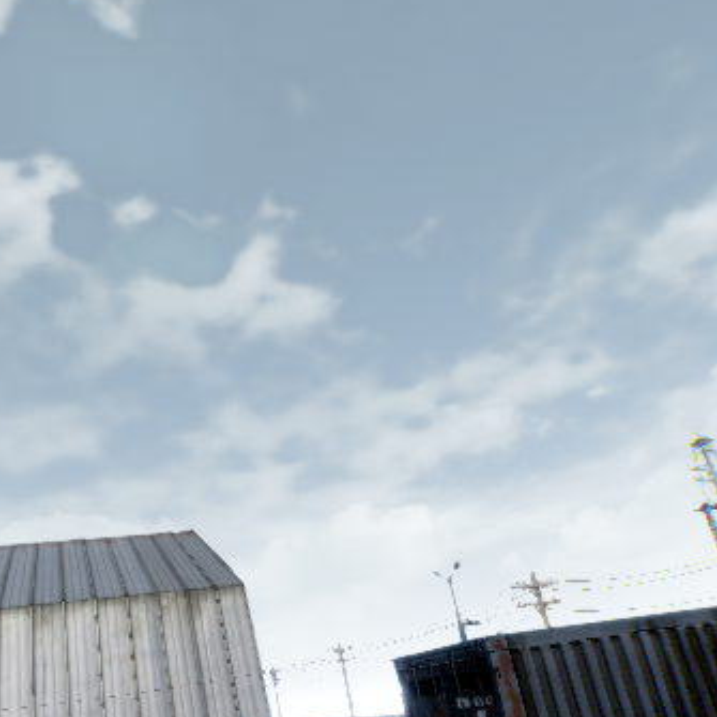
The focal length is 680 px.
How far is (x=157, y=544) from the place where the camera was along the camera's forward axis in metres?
39.8

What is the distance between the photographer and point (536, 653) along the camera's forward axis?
8552mm

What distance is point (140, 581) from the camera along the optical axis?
32.1 metres

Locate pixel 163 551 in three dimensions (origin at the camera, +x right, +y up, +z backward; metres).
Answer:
(-11.66, -11.63, -38.27)

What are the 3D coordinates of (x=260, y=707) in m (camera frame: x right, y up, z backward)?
(-4.39, -15.66, -28.39)

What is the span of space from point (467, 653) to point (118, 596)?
25.5 m

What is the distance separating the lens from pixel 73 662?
88.1ft

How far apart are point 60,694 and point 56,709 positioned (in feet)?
2.08

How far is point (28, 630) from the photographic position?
1067 inches

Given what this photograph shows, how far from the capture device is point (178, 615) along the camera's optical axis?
2995 cm

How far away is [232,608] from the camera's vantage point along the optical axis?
1225 inches

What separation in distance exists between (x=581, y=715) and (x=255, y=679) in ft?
80.0

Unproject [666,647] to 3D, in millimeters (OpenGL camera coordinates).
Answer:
(3911, -3844, -9290)

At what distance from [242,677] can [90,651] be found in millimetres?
6960

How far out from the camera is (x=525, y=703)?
8164 mm

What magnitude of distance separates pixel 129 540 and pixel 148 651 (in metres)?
13.6

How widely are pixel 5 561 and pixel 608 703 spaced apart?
117 feet

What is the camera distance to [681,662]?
929 centimetres
